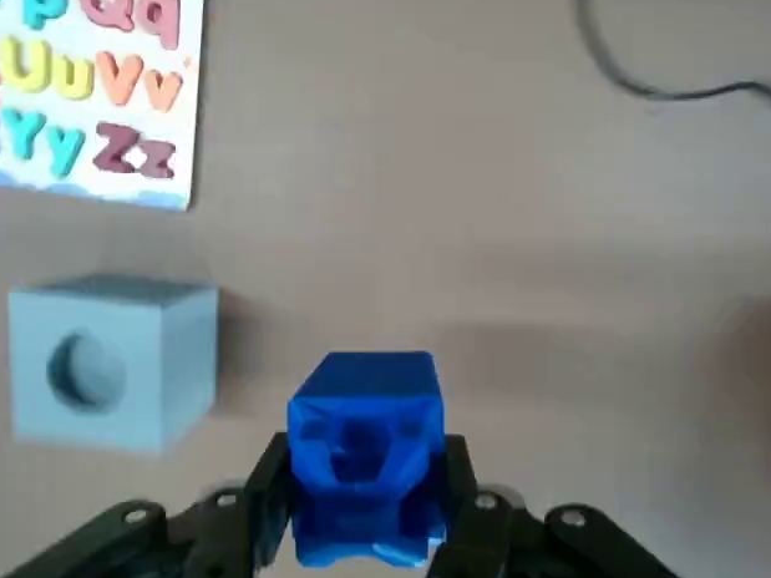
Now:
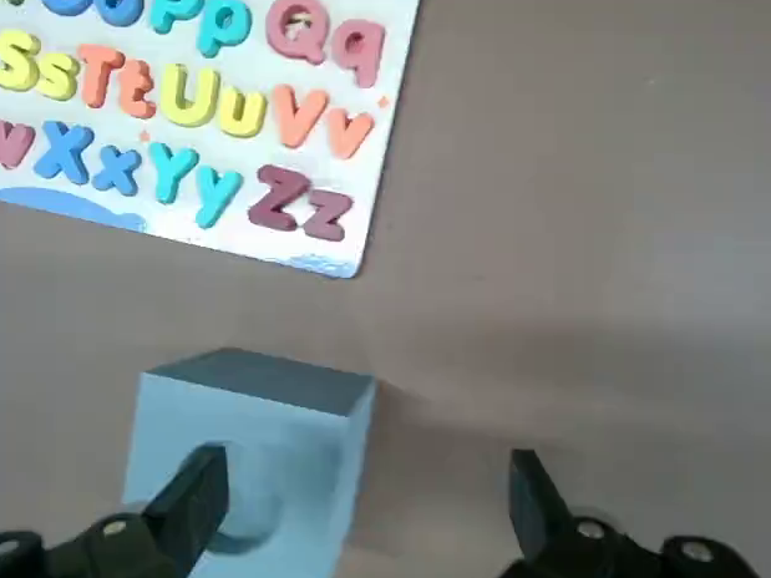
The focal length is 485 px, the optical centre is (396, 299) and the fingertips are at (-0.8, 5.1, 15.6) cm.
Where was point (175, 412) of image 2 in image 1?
[37, 318]
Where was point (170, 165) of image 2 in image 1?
[22, 126]
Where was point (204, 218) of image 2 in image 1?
[57, 169]
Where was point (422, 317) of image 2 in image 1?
[247, 235]
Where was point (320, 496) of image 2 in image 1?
[152, 366]
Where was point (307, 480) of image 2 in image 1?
[141, 356]
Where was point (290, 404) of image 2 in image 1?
[119, 302]
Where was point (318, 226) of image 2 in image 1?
[151, 169]
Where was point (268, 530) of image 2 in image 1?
[118, 393]
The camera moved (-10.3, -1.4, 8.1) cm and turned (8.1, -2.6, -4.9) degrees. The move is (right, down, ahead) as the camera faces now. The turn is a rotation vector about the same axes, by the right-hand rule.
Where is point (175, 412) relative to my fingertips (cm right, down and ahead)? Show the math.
Same point in image 1: (37, 318)
Lens distortion: small
Corrected for the turn = (37, 318) rotated by (-8.1, 2.6, 4.9) degrees = (63, 356)
Parallax in x = 63 − 175 = -112 px
Pixels from centre = 63 − 396 = -333 px
Depth = (focal length × move right − pixels from centre × move ahead) / parallax = (485 × (-10.3) − (-333) × 8.1) / (-112) = (-4995.5 − (-2697.3)) / (-112) = -2298.2 / (-112) = 20.5 cm
Right of the camera ≈ -9.5 cm
Down from the camera ≈ 4.8 cm
Offset = (right, down, depth) − fingertips = (-9.5, 4.8, 20.5) − (-0.8, 5.1, 15.6) = (-8.7, -0.3, 4.9) cm
Would closing now pinch that exact spot? no
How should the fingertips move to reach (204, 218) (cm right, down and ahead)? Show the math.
Same point in image 1: (57, 169)
Lens distortion: small
Corrected for the turn = (57, 169) rotated by (-8.1, 2.6, 4.9) degrees = (107, 217)
Parallax in x = 107 − 204 = -97 px
Pixels from centre = 107 − 396 = -289 px
Depth = (focal length × move right − pixels from centre × move ahead) / parallax = (485 × (-10.3) − (-289) × 8.1) / (-97) = (-4995.5 − (-2340.9)) / (-97) = -2654.6 / (-97) = 27.4 cm
Right of the camera = (x − centre x) × depth / focal length = (204 − 396) × 27.4 / 485 = -10.8 cm
Down from the camera = (y − centre y) × depth / focal length = (218 − 299) × 27.4 / 485 = -4.6 cm
Offset = (right, down, depth) − fingertips = (-10.8, -4.6, 27.4) − (-0.8, 5.1, 15.6) = (-10.0, -9.7, 11.8) cm
Would closing now pinch that exact spot? no
